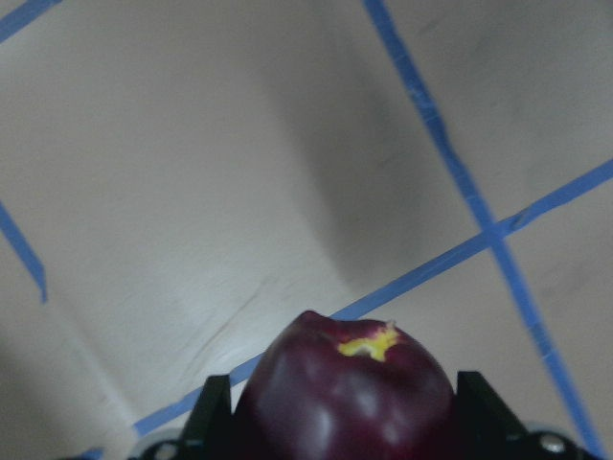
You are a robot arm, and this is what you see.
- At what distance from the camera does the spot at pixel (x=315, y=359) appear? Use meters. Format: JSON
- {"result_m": 0.128}
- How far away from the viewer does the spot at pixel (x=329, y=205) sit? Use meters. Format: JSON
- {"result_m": 0.259}
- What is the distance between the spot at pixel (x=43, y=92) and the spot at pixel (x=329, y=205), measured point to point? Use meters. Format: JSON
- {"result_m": 0.174}
